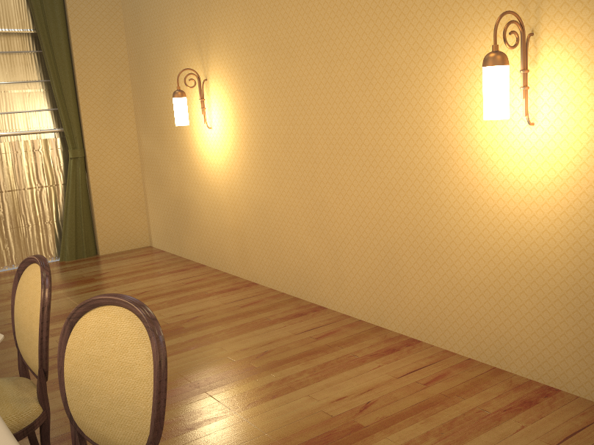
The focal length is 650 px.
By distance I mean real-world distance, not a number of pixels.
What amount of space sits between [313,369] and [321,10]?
223 centimetres

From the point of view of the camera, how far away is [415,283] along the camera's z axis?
151 inches

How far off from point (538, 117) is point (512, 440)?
1.44m

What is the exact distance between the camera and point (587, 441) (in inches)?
104

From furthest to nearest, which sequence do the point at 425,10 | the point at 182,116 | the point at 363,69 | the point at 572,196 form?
the point at 182,116, the point at 363,69, the point at 425,10, the point at 572,196

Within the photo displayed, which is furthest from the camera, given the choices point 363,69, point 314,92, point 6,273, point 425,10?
point 6,273

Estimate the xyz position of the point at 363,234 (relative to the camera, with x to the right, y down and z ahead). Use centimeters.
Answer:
(42, 8, 416)

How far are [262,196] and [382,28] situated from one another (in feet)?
6.01

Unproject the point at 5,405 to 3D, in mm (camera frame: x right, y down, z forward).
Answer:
(-1017, 639, 2327)

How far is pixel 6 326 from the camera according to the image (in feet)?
15.7

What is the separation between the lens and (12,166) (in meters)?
6.58

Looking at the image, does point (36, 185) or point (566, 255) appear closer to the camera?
point (566, 255)

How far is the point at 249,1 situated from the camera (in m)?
4.81

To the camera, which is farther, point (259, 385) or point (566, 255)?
point (259, 385)

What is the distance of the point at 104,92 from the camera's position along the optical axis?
681cm

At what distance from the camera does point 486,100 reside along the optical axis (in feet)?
9.18

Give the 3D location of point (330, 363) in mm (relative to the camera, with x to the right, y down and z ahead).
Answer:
(186, 792, 3656)

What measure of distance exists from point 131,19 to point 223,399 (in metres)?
4.66

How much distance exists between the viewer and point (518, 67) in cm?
301

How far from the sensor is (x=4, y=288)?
19.3 feet

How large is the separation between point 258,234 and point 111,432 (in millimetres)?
3454

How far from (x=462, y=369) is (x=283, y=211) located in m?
1.98
